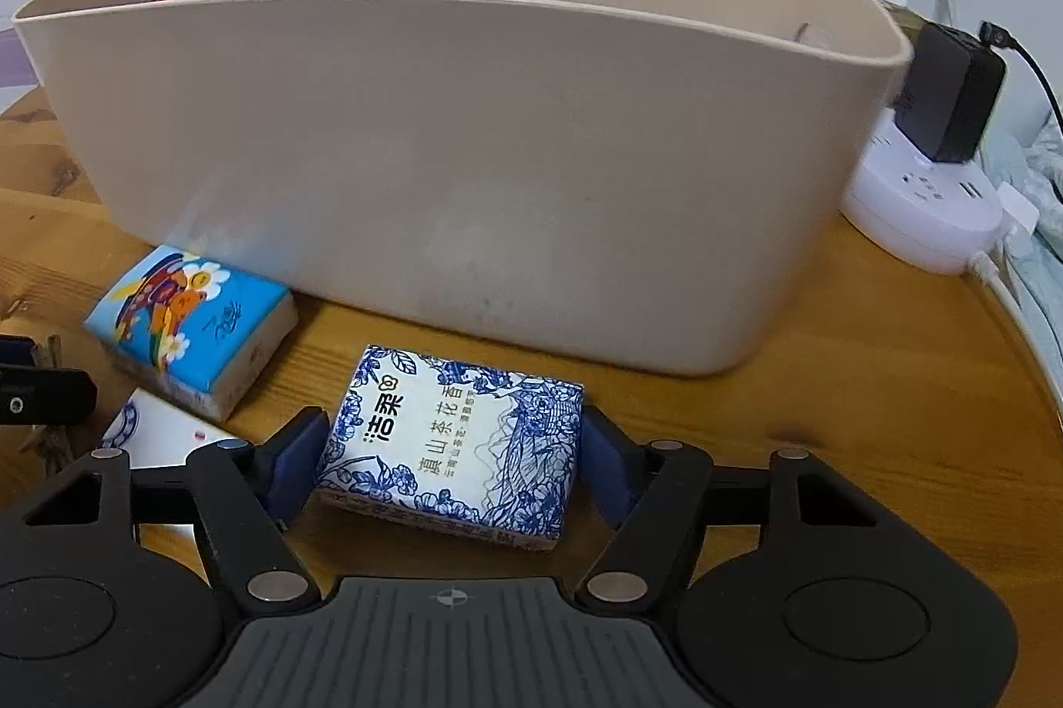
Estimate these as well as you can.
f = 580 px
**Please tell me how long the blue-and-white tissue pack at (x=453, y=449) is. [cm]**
5.6 cm

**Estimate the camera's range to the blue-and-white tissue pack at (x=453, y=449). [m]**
0.122 m

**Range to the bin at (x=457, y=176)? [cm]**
12.6 cm

